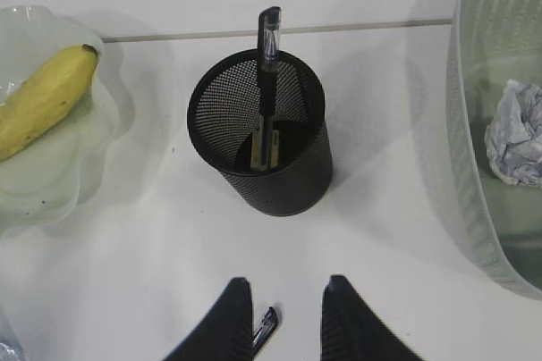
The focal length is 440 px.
Give the lateral move that would center the gripper on the sage-green perforated plastic basket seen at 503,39. Use centimetres. Answer in a sentence.
The lateral move that lines the hand up with the sage-green perforated plastic basket is 16.9 cm right.
Estimate the distance between the fingertips and the pen holder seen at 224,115. Use centimetres. Answer in a sentence.
The pen holder sits 20.8 cm from the gripper's fingertips.
How far ahead of the fingertips, along the gripper's axis, is the sage-green perforated plastic basket, in centimetres? Answer in a sentence.
In the gripper's forward direction, the gap from the tips to the sage-green perforated plastic basket measures 24.4 cm.
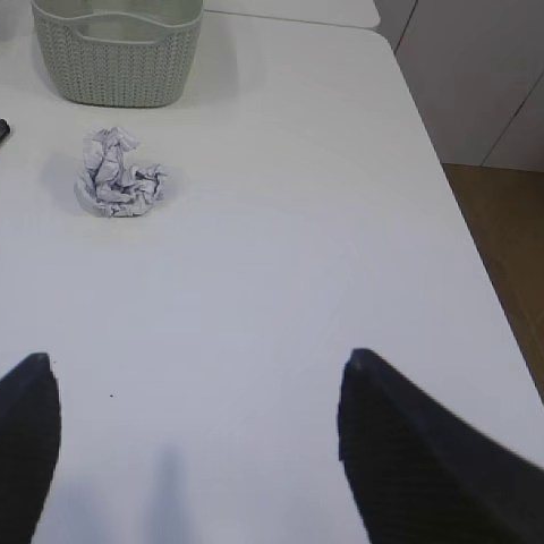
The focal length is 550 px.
Give the lateral move that would center the gripper on the basket seen at 121,53. Use centimetres. Answer in a sentence.
The lateral move that lines the hand up with the basket seen at 121,53 is 5.7 cm left.
How far ahead of the fingertips, along the gripper's axis, is the basket seen at 121,53, in centimetres? Answer in a sentence.
In the gripper's forward direction, the gap from the tips to the basket seen at 121,53 measures 41.0 cm.
